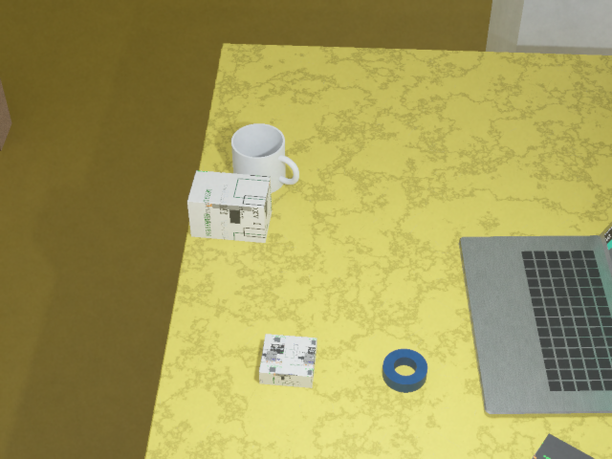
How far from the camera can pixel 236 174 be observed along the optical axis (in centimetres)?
169.2

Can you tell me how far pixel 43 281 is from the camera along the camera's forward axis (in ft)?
9.325

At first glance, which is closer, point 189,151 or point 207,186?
point 207,186

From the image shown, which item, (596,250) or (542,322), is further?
(596,250)

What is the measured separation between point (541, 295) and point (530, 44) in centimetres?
81.3

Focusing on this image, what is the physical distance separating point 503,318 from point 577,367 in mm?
128

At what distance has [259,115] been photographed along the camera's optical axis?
1.917 meters

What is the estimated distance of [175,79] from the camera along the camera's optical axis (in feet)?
11.306

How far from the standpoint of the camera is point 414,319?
5.202ft

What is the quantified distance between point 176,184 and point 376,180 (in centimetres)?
139.7

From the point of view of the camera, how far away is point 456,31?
3.627 metres

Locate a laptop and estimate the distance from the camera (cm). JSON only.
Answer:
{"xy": [541, 323], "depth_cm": 156.3}

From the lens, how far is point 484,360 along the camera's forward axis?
4.977 ft

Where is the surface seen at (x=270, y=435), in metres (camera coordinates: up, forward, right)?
(-0.276, 1.446, -0.048)

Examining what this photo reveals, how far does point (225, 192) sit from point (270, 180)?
7.6 cm

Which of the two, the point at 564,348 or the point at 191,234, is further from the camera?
the point at 191,234

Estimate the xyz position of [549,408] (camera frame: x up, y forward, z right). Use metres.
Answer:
(-0.243, 1.460, 0.329)

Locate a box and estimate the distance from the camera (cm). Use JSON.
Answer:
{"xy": [288, 360], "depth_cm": 149.9}

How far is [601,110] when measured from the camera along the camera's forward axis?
192.3 centimetres
